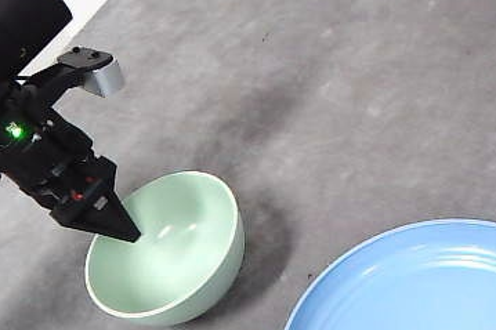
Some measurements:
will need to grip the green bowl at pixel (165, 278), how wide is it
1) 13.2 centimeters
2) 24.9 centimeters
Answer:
1
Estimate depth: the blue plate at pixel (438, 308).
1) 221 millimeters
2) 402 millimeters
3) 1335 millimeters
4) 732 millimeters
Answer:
2
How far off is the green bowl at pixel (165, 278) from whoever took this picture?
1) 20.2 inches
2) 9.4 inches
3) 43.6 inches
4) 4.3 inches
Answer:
1
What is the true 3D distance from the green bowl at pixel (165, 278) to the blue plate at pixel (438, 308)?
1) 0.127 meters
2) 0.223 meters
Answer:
2
